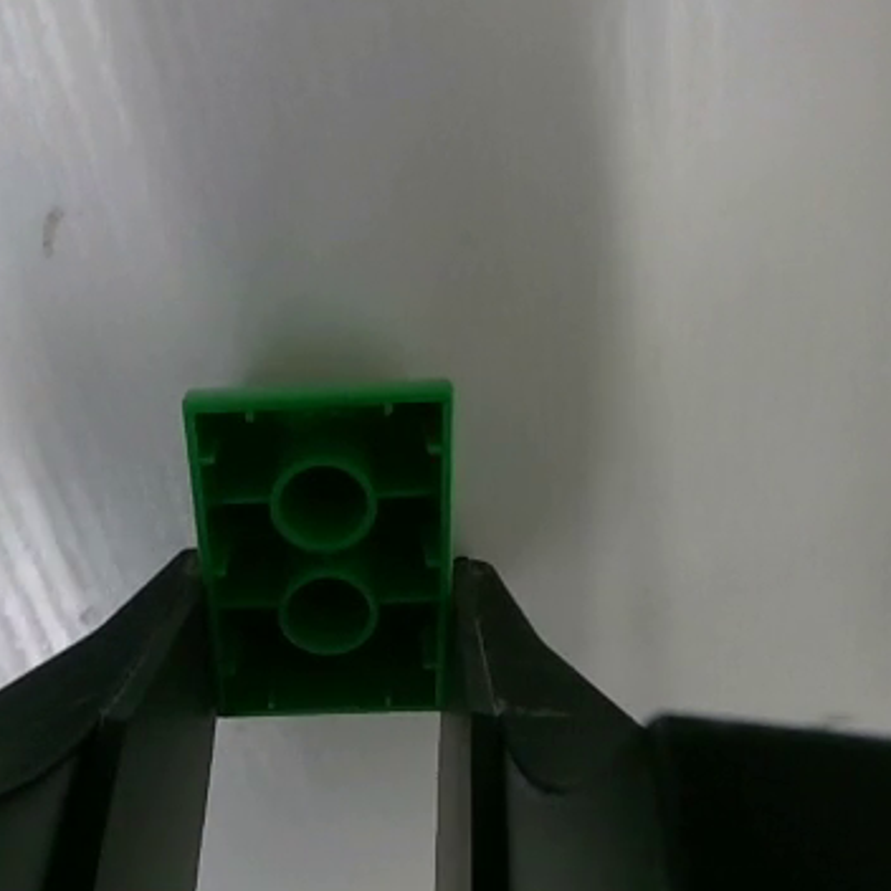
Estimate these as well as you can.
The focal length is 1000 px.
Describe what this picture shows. A toy building brick is held between two gripper fingers over a plain, slightly shiny surface, with its hollow underside facing the camera.
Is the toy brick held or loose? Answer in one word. Held
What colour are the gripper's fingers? The gripper's fingers are black.
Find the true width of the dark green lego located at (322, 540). The real width of the dark green lego located at (322, 540) is roughly 3.2 cm.
